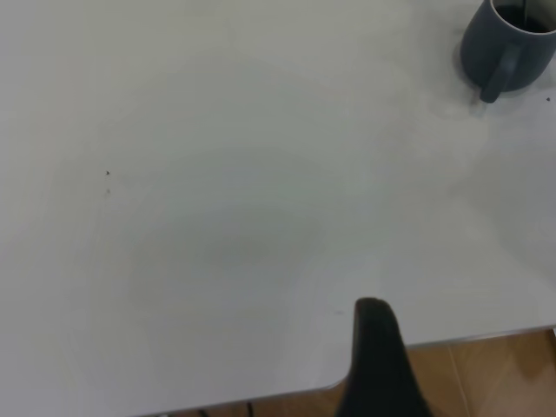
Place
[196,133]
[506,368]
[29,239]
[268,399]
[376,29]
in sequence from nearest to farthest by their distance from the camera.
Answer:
[268,399], [29,239], [196,133], [376,29], [506,368]

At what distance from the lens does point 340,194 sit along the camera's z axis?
53.0cm

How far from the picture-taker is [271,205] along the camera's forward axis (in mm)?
524

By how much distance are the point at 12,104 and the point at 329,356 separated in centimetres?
42.3

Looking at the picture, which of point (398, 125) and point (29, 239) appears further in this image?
point (398, 125)

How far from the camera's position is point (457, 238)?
0.510 metres

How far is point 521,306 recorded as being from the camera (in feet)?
1.578

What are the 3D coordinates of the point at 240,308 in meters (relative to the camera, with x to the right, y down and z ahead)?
(-0.039, 0.085, 0.478)

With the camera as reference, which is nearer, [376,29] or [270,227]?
[270,227]

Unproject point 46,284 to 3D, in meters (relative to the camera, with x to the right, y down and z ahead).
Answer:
(-0.215, 0.063, 0.486)

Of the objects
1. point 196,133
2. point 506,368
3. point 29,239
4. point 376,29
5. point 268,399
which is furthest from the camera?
point 506,368

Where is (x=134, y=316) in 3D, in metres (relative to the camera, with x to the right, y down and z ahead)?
(-0.133, 0.090, 0.474)

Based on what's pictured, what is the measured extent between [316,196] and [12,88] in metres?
0.352

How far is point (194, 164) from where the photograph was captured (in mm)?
543

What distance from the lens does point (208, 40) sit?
61.6 cm

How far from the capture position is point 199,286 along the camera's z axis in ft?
1.596

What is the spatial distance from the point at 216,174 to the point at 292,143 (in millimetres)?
85

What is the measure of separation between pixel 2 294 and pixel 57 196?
0.342ft

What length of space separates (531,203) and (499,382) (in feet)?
3.641

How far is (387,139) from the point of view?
22.00 inches

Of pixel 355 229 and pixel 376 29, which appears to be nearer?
pixel 355 229

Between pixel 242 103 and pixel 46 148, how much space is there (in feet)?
0.679

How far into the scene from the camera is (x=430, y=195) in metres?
0.529
